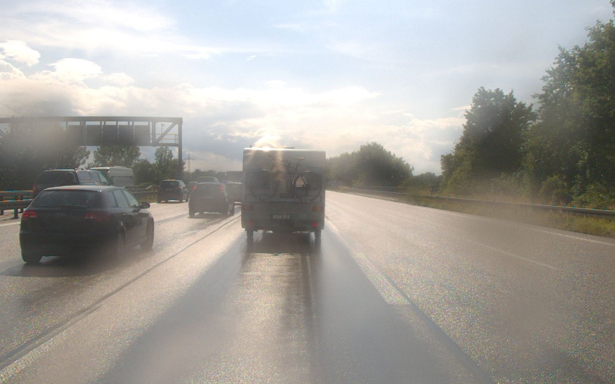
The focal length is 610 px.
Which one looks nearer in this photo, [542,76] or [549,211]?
[549,211]

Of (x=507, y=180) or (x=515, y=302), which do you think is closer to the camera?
(x=515, y=302)

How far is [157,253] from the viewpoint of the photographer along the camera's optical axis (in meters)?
13.0

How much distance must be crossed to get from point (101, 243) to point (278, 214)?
18.4 feet

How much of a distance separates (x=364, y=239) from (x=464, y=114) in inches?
1313

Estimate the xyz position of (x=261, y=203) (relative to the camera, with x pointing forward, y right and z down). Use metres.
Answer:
(15.37, -1.15, 0.28)

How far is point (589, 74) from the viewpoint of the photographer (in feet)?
84.4

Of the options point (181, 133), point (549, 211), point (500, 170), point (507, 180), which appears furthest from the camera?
point (181, 133)

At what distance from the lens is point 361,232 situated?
64.0ft

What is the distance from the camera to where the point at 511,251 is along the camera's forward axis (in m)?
14.6

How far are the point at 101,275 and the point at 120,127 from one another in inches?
2304

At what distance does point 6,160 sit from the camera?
78362 mm

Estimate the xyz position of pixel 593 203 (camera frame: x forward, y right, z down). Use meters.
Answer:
(26.34, 12.35, 0.46)

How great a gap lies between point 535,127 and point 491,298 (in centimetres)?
3593

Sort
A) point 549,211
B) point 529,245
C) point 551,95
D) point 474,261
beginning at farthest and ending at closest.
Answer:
point 551,95, point 549,211, point 529,245, point 474,261

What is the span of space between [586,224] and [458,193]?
25.2 meters

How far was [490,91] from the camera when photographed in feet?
155

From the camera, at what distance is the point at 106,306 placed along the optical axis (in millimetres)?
7487

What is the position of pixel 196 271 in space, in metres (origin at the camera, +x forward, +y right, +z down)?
(10.49, -1.90, 1.30)

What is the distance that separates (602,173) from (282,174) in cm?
2407

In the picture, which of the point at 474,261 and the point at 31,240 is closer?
the point at 31,240

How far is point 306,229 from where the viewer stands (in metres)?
15.9

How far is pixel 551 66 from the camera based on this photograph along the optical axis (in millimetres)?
35929
